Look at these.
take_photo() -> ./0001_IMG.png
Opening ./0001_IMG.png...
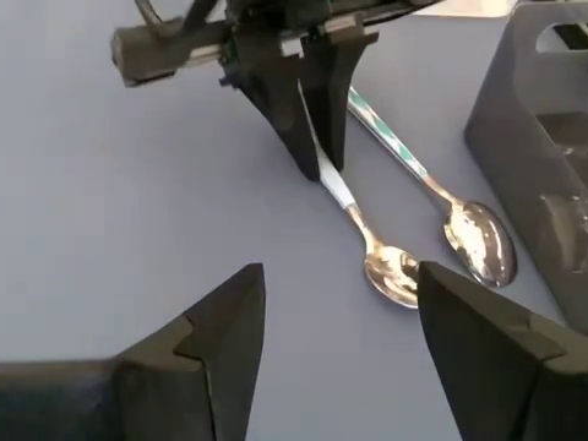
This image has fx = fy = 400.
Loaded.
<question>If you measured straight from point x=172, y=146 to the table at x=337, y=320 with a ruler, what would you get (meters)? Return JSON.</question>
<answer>{"answer_m": 0.152}</answer>
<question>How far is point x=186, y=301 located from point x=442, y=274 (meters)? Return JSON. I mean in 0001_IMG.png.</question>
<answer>{"answer_m": 0.143}</answer>
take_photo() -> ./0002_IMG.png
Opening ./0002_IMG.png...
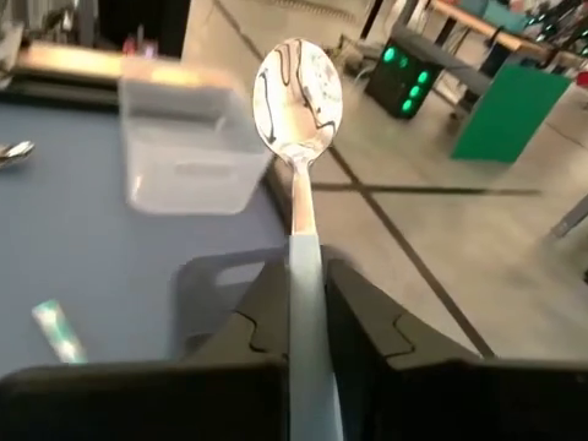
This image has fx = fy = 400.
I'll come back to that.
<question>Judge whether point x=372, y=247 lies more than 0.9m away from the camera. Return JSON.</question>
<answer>{"answer": true}</answer>
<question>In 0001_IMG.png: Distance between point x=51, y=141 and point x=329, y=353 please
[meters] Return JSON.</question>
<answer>{"answer_m": 0.214}</answer>
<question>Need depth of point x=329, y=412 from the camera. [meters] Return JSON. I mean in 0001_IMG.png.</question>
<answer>{"answer_m": 0.181}</answer>
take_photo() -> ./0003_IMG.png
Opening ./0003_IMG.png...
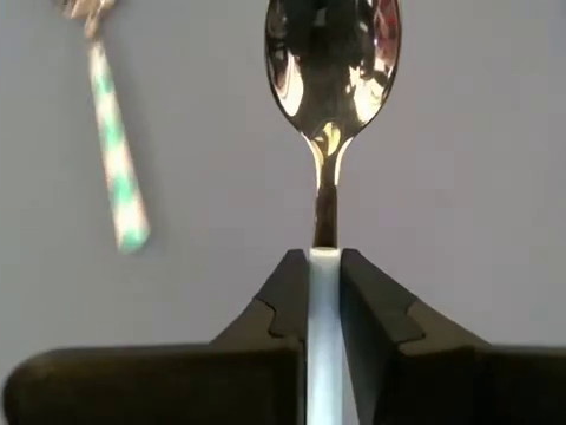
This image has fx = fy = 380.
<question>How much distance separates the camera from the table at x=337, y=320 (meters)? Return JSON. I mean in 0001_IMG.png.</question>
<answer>{"answer_m": 0.205}</answer>
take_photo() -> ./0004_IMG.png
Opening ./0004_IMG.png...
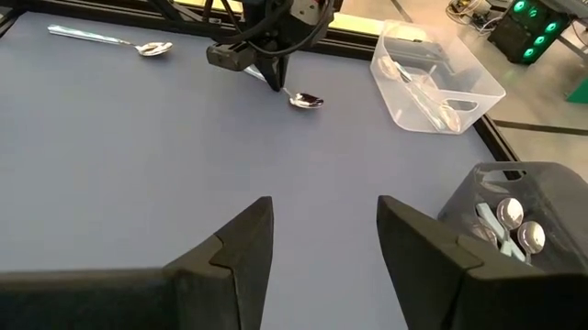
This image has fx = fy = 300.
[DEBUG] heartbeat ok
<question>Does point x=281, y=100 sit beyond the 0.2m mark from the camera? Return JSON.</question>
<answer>{"answer": true}</answer>
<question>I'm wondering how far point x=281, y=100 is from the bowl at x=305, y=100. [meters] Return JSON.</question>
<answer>{"answer_m": 0.038}</answer>
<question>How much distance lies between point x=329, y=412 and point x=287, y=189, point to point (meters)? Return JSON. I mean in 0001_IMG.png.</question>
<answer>{"answer_m": 0.128}</answer>
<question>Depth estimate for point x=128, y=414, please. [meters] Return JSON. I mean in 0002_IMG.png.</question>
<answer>{"answer_m": 0.036}</answer>
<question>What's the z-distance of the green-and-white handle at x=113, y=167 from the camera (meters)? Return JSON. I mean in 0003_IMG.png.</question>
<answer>{"answer_m": 0.209}</answer>
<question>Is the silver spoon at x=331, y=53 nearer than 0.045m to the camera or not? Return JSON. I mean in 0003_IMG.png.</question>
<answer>{"answer": false}</answer>
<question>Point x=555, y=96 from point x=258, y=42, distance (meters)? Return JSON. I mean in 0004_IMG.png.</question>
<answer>{"answer_m": 3.128}</answer>
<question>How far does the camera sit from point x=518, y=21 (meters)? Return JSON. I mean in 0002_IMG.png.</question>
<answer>{"answer_m": 2.808}</answer>
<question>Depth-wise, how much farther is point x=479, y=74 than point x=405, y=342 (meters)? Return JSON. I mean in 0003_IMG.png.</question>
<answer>{"answer_m": 0.166}</answer>
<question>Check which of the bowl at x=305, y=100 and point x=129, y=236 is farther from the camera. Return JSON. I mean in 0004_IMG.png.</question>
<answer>{"answer": "bowl at x=305, y=100"}</answer>
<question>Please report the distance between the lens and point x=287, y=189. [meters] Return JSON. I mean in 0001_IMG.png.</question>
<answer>{"answer_m": 0.249}</answer>
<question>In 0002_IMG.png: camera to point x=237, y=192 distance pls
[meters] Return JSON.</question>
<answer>{"answer_m": 0.407}</answer>
